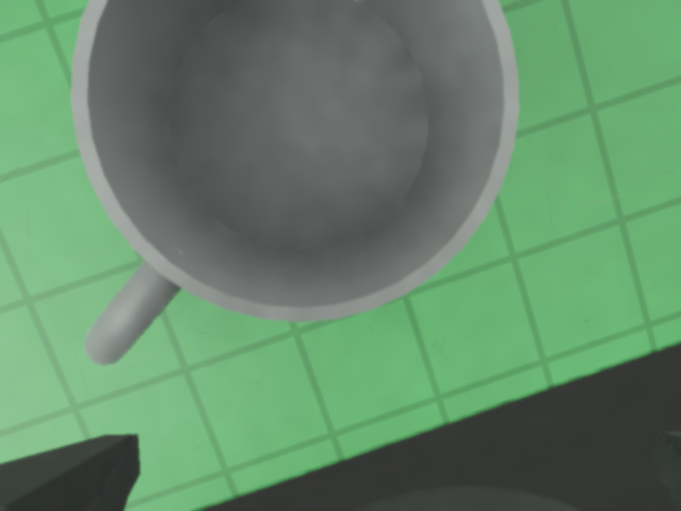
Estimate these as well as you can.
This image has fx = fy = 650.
1. distance camera the surface at (636, 494)
roughly 23.1 inches
2. The mug at (288, 148) — depth?
roughly 8.0 inches
3. Camera-to-surface at (284, 4) range?
roughly 7.7 inches
